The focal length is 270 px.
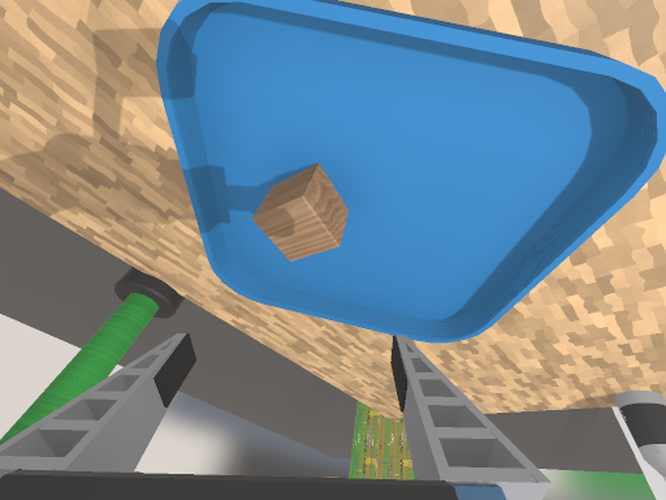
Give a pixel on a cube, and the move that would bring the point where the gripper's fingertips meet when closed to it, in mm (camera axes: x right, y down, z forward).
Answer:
(303, 214), offset (-5, -61, 90)

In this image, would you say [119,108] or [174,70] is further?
[119,108]

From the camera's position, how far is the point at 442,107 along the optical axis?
0.570 ft

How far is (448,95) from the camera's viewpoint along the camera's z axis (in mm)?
169

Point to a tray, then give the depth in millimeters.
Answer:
(401, 154), 199 millimeters

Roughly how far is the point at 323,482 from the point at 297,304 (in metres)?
0.288

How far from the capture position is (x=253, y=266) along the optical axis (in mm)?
323

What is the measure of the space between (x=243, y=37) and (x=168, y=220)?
0.207 metres

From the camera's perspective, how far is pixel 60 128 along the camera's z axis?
0.243 m

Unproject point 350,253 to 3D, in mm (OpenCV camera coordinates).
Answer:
(18, 3, 279)

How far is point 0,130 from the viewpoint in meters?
0.257

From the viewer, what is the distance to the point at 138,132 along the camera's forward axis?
23.1 cm

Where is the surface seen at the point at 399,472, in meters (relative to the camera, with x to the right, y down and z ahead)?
(0.270, 0.894, 1.108)

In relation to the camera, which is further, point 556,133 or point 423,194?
point 423,194

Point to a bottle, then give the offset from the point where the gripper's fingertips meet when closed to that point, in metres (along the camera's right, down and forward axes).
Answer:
(645, 425), offset (0.400, 0.179, 0.236)

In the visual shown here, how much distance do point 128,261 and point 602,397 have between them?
68.7 cm

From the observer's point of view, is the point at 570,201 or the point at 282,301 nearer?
the point at 570,201

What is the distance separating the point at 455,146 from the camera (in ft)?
0.619

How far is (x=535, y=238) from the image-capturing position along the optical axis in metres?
0.227

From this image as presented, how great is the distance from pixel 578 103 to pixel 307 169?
174 millimetres
